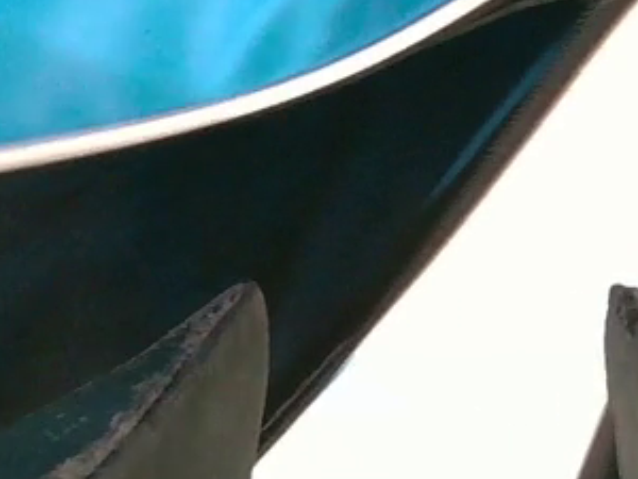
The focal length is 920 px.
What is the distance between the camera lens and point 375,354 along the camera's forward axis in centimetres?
35.3

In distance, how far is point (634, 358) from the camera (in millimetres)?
118

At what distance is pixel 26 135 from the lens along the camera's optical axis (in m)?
0.152

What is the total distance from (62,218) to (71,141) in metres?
0.103

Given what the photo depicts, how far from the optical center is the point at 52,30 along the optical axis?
0.154 metres

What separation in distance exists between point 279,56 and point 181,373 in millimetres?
73

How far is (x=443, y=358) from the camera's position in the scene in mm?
362

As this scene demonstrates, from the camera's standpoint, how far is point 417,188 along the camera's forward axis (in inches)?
8.13

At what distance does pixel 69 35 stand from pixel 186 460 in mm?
81

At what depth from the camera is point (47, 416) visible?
9.9 centimetres

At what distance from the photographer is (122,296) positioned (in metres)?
0.252

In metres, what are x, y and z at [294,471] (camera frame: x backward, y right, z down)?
(-0.351, -0.008, 0.087)

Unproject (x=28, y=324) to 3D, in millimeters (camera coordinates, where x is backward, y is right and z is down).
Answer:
(-255, -75, 22)

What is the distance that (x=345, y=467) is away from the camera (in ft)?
1.174

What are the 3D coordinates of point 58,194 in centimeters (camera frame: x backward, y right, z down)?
(-25.3, -6.8, -1.2)

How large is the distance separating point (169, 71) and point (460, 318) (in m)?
0.226

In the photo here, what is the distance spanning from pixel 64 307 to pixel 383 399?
0.476 ft
